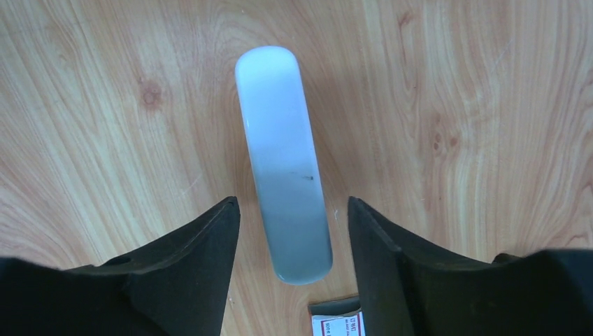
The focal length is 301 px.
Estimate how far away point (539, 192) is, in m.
0.203
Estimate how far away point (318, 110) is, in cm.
17.0
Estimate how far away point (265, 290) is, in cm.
20.0
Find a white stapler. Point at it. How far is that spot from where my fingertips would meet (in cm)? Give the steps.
Where the fingertips would meet: pixel (281, 202), depth ~ 14.9 cm
White stapler: pixel (280, 141), depth ~ 12.2 cm
Forward = object depth - fingertip depth = 12.2 - 14.9 = -2.7 cm
Right of the fingertips ~ 0.0 cm
Down from the fingertips ~ -2.8 cm
Total distance = sqrt(forward**2 + right**2 + down**2) = sqrt((-2.7)**2 + 0.0**2 + (-2.8)**2) = 3.9 cm
